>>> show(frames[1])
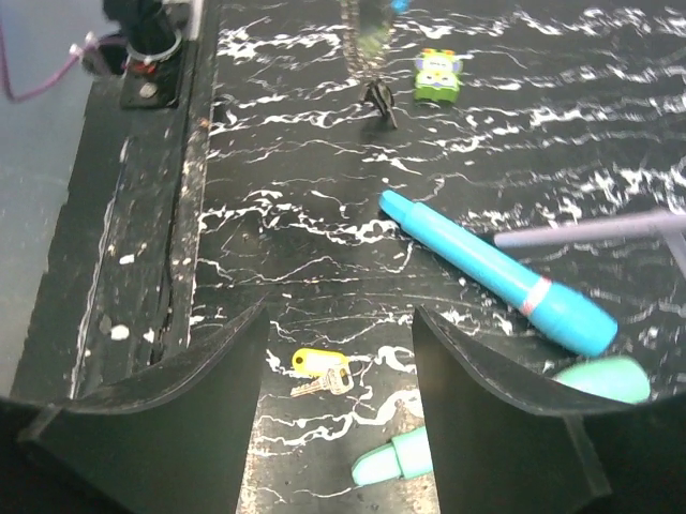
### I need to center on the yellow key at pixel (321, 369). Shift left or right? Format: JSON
{"estimate": "left"}

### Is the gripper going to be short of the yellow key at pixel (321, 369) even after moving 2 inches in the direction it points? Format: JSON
{"estimate": true}

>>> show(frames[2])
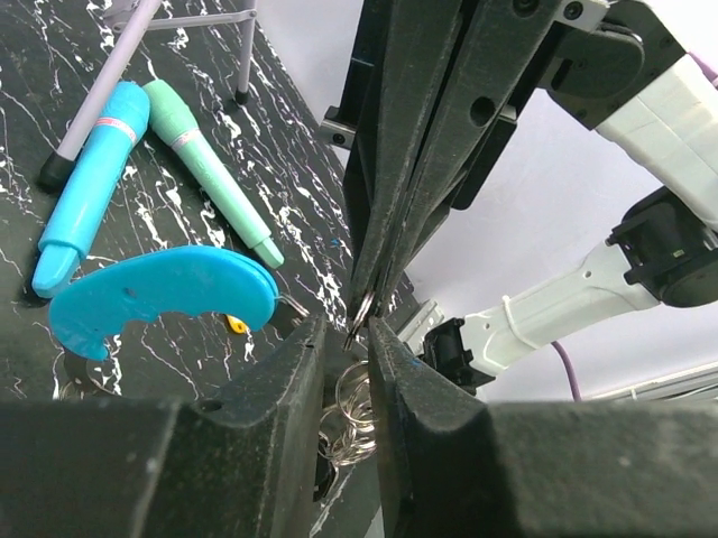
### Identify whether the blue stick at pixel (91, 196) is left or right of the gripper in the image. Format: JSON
{"estimate": "left"}

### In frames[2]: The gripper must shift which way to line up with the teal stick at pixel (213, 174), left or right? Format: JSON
{"estimate": "left"}

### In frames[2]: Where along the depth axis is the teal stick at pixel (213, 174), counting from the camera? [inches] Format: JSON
{"estimate_in": 18.8}

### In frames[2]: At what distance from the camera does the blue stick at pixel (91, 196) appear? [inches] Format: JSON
{"estimate_in": 13.6}

